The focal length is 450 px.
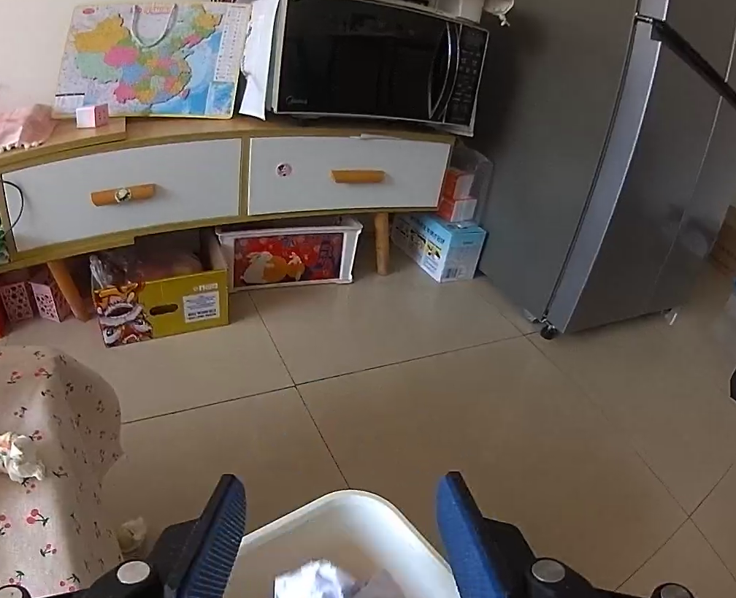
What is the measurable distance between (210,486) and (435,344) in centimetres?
57.8

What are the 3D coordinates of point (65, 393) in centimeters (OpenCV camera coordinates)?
(-28.1, 7.8, 34.3)

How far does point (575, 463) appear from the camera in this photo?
748 mm

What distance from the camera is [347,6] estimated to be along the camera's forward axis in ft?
2.333

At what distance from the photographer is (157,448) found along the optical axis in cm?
63.3

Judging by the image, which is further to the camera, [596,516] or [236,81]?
[236,81]

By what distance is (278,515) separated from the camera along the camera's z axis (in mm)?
578

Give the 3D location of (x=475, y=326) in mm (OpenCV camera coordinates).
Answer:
(263, 61, 1080)

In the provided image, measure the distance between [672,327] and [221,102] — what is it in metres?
1.513

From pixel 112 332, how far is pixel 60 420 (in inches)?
22.16

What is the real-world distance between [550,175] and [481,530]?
105.5 centimetres

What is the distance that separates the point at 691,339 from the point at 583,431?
2.743 feet

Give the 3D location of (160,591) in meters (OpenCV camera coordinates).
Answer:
(-0.037, 0.051, 0.062)

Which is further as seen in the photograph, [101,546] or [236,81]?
[236,81]

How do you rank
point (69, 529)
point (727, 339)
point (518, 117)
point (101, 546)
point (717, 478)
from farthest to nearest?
point (727, 339) > point (518, 117) > point (717, 478) > point (101, 546) > point (69, 529)

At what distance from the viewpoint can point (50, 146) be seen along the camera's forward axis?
0.631m

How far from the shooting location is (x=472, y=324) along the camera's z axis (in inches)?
42.45

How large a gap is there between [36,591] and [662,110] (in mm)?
1187

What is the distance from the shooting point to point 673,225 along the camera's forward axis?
1037mm

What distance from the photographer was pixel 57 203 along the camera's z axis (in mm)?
688

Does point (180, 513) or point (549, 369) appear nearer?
point (180, 513)

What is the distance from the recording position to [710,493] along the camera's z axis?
710 millimetres

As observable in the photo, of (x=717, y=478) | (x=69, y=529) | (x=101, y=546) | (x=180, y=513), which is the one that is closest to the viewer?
(x=69, y=529)
